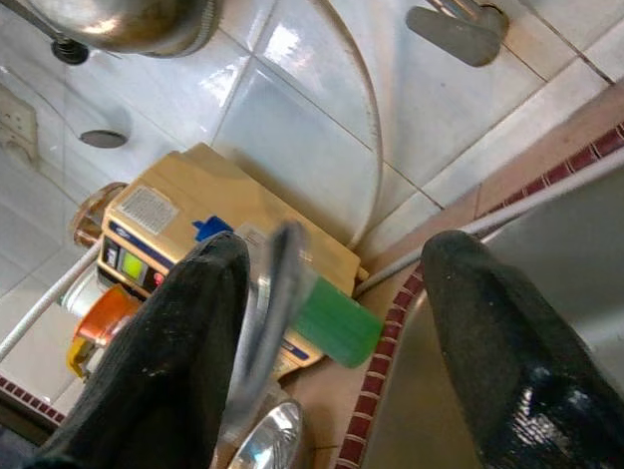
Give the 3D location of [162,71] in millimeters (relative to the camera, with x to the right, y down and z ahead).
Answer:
(-188, -206, 496)

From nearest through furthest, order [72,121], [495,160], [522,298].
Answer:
[522,298], [495,160], [72,121]

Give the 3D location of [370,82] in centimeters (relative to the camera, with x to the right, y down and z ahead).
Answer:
(5.2, -13.7, 35.5)

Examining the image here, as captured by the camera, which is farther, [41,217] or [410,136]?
[41,217]

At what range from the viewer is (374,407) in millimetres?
334

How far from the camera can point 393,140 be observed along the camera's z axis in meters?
0.424

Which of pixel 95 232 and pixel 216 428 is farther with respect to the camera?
pixel 95 232

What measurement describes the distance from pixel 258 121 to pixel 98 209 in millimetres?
267

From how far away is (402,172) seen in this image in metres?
0.445

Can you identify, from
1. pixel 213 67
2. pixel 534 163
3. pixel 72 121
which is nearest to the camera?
pixel 534 163

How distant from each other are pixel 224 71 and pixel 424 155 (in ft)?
0.810

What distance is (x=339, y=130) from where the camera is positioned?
1.456 ft

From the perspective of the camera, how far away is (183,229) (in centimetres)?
41.4

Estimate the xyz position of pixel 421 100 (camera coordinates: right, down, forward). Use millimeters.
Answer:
(106, -130, 383)

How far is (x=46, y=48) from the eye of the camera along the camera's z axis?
0.558 m

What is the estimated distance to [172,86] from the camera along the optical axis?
0.505m

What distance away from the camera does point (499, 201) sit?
358 mm

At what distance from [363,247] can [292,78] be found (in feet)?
0.779

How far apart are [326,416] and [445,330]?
325mm

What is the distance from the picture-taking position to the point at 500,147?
1.247 feet

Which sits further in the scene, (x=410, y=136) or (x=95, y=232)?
(x=95, y=232)

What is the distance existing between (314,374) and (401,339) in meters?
0.139

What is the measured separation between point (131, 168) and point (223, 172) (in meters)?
0.267
